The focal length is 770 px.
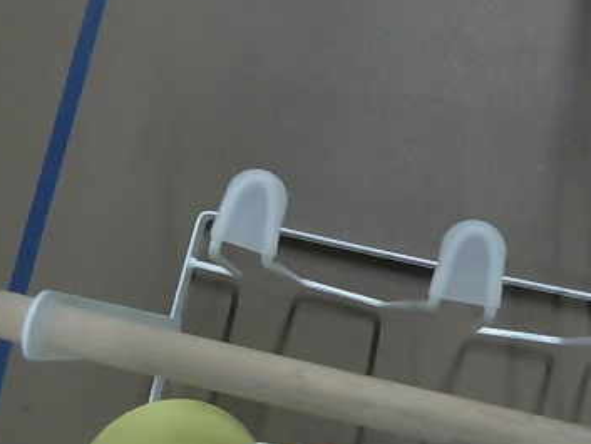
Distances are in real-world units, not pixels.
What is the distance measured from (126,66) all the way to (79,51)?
27mm

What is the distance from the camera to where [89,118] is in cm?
41.4

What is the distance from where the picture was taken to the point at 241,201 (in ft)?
0.779

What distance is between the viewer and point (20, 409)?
388 millimetres

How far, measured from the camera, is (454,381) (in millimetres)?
372

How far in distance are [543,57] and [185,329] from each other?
0.231 m

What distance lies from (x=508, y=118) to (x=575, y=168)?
0.042 metres

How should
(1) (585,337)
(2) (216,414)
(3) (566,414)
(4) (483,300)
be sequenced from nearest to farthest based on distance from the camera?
1. (4) (483,300)
2. (2) (216,414)
3. (1) (585,337)
4. (3) (566,414)

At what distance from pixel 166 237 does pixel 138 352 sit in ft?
0.612

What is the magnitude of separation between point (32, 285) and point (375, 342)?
177 mm

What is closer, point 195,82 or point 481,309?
point 481,309

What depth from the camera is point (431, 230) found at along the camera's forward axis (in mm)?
387

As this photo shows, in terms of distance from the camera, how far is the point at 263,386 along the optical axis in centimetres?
20.9

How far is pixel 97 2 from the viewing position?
0.427m

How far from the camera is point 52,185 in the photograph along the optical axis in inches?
16.09

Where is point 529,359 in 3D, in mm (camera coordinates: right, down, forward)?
(114, 67, 371)

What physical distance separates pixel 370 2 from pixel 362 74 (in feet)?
0.133

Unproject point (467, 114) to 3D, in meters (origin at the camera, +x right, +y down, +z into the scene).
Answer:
(0.089, -0.055, 0.398)

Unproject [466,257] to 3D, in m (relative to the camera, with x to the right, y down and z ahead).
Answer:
(0.051, 0.010, 0.228)

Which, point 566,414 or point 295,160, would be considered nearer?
point 566,414

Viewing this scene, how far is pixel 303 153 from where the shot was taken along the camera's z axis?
40.1cm

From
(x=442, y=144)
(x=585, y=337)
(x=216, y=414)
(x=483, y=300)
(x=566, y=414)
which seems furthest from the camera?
(x=442, y=144)

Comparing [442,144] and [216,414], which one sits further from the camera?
[442,144]
